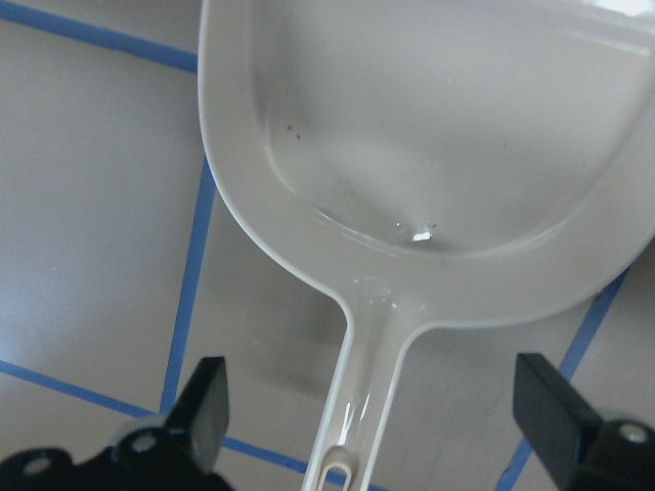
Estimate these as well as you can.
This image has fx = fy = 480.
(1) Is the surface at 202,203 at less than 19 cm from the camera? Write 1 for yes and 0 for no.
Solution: 0
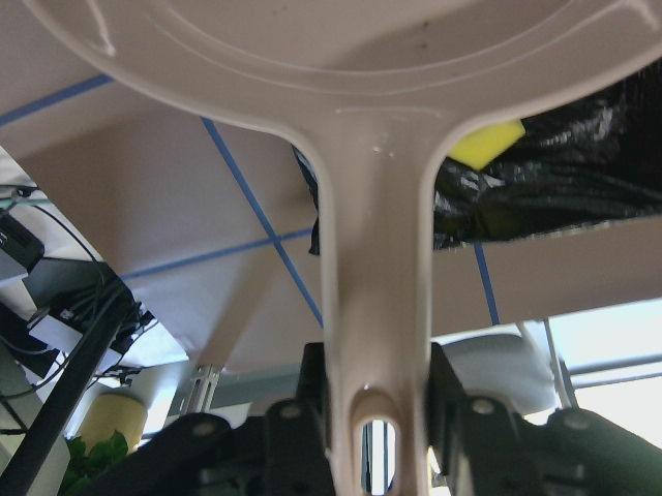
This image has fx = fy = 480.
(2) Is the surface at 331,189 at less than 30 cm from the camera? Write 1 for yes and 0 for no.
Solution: 1
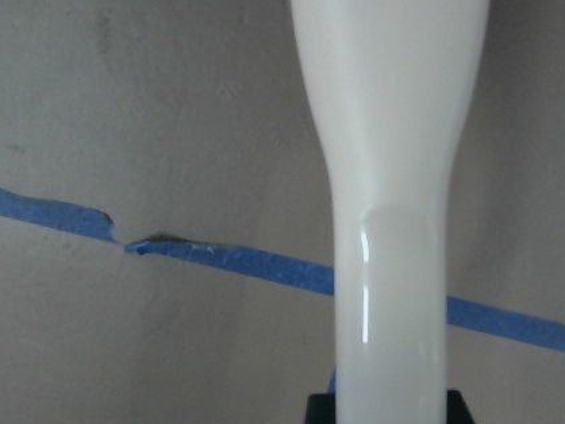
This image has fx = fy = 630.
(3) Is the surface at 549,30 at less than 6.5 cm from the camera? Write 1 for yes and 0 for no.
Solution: 0
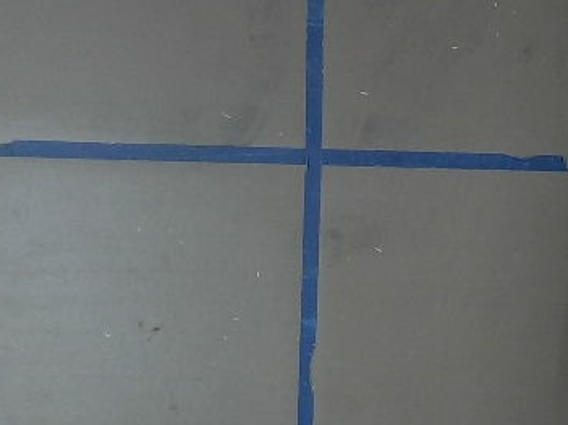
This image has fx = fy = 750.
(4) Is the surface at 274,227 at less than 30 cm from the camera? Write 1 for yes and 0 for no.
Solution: 0
